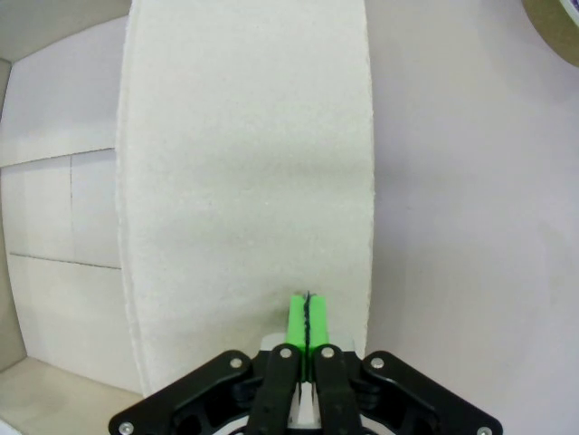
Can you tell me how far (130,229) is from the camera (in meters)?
0.127

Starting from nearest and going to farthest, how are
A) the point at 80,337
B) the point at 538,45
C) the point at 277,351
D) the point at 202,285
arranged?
the point at 277,351 → the point at 202,285 → the point at 538,45 → the point at 80,337

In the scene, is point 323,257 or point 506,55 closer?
point 323,257

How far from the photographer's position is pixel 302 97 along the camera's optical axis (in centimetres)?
12.5

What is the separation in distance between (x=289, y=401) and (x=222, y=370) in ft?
0.082

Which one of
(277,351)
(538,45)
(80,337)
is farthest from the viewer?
(80,337)

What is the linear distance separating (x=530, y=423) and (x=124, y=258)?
1.281 feet

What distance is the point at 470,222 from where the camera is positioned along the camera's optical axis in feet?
0.690

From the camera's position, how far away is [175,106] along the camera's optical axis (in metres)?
0.121

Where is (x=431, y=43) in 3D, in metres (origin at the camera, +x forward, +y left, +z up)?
(0.198, -0.106, 0.136)

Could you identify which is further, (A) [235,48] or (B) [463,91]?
(B) [463,91]

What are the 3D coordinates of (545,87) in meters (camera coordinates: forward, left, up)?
(0.190, -0.215, 0.116)

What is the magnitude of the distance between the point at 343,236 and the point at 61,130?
263 millimetres

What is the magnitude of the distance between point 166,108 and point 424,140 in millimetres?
170

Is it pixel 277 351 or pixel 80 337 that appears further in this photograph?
pixel 80 337

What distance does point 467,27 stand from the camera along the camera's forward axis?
7.56 inches

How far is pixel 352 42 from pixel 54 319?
34.2cm

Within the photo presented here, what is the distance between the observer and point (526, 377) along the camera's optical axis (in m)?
0.218

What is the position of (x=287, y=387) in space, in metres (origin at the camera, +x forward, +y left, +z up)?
(0.083, 0.001, -0.045)

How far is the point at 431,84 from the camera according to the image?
0.662 feet

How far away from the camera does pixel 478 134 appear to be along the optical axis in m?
0.202

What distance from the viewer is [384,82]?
20.5cm

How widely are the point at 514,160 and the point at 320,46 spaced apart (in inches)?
7.06
